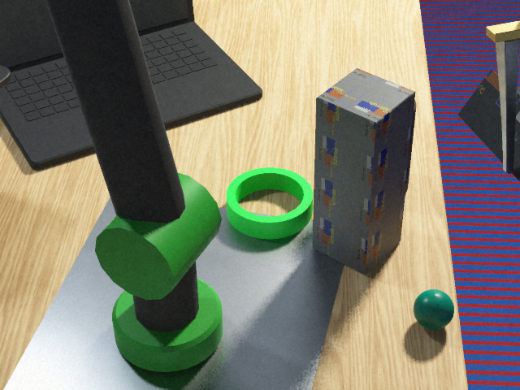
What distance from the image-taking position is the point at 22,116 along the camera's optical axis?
1.284 metres

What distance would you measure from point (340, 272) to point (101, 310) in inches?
9.80

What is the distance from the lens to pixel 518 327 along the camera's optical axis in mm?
2291

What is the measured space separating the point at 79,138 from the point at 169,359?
388mm

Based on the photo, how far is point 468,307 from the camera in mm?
2342

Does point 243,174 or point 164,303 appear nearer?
point 164,303

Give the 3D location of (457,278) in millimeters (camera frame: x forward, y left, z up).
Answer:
(2416, -465, -196)

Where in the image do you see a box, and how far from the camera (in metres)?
[361,168], 0.993 metres

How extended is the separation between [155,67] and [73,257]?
1.189 ft

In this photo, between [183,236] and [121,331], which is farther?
[121,331]

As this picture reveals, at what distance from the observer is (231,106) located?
51.58 inches

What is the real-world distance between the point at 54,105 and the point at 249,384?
51.4 centimetres

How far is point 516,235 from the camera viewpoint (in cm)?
253.0

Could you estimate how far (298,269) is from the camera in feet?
3.548

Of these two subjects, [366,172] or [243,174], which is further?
[243,174]

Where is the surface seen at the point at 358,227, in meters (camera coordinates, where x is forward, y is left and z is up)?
(1.040, -0.100, -0.032)

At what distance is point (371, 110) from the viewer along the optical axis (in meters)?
0.965

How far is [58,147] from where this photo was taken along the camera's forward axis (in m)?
1.234
